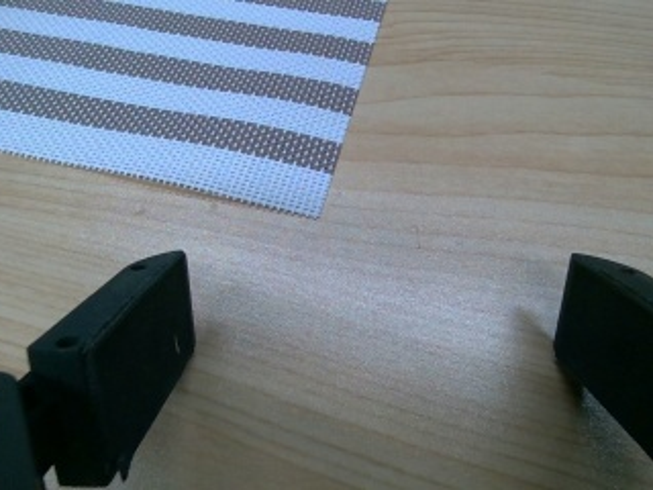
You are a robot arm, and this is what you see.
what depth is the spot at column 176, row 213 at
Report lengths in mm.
around 118 mm
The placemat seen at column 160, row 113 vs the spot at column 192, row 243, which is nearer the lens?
the spot at column 192, row 243
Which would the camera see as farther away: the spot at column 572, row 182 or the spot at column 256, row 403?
the spot at column 572, row 182
